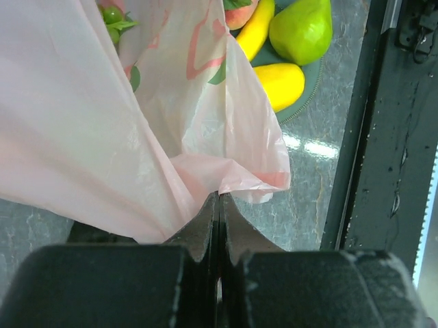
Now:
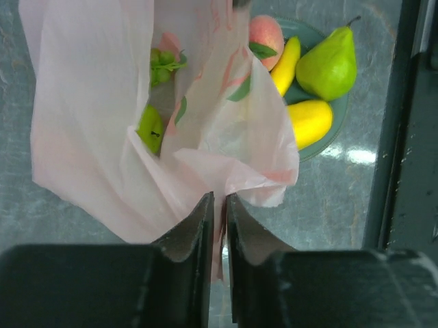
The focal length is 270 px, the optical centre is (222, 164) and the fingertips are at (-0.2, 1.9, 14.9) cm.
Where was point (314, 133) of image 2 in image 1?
[285, 99]
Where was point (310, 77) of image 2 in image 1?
[284, 35]
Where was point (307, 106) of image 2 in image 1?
[280, 70]
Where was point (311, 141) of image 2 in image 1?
[281, 106]
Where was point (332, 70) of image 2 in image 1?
[308, 27]
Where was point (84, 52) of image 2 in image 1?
out of view
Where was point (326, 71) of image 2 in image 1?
[301, 29]
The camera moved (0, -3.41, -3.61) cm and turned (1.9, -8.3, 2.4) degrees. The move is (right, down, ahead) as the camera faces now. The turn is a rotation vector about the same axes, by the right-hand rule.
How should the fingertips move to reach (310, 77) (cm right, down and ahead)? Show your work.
In image 1: (284, 35)
Lens distortion: small
Without the rotation = (284, 35) rotated by (-1.9, 8.3, -2.4) degrees = (320, 37)
Parallax in y = 37 - 77 = -40 px
Pixels from centre = 37 - 164 = -127 px
Depth = (focal length × move down - pixels from centre × move ahead) / parallax = (270 × (-3.41) - (-127) × (-3.61)) / (-40) = (-920.7 - 458.47) / (-40) = -1379.17 / (-40) = 34.5 cm
Right of the camera ≈ 11.3 cm
Down from the camera ≈ -11.3 cm
From the fingertips = (right, down, depth) - fingertips = (11.3, -11.3, 34.5) - (-0.2, 1.9, 14.9) = (11.5, -13.2, 19.6) cm
Between the fingers? no
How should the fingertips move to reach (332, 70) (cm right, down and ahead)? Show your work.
In image 1: (308, 27)
Lens distortion: small
Without the rotation = (308, 27) rotated by (-1.9, 8.3, -2.4) degrees = (346, 26)
Parallax in y = 26 - 70 = -44 px
Pixels from centre = 26 - 164 = -138 px
Depth = (focal length × move down - pixels from centre × move ahead) / parallax = (270 × (-3.41) - (-138) × (-3.61)) / (-44) = (-920.7 - 498.18) / (-44) = -1418.88 / (-44) = 32.2 cm
Right of the camera ≈ 13.2 cm
Down from the camera ≈ -11.5 cm
From the fingertips = (right, down, depth) - fingertips = (13.2, -11.5, 32.2) - (-0.2, 1.9, 14.9) = (13.4, -13.4, 17.3) cm
Between the fingers? no
